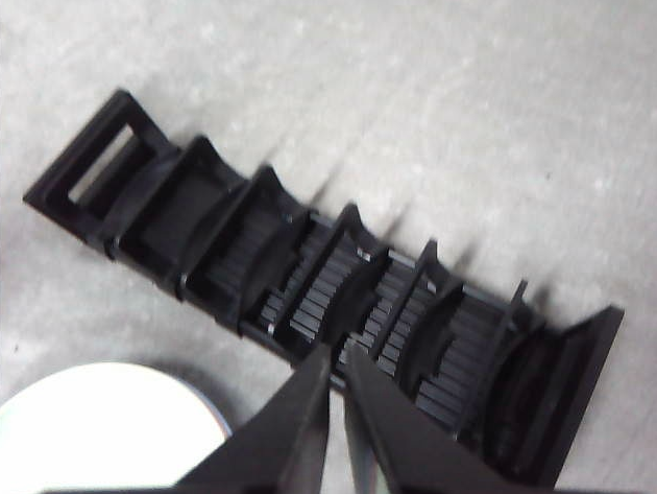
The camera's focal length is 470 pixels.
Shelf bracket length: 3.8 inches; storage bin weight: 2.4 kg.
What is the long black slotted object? A black plastic rack or holder.
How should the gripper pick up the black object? Grip it across its narrow width.
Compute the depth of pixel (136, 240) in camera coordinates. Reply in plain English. Somewhere near 0.36 m.
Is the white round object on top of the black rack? No, it's beside it.
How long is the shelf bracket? The shelf bracket is 3.8 inches long.
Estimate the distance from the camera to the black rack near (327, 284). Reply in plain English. Roughly 0.35 m from the viewpoint.
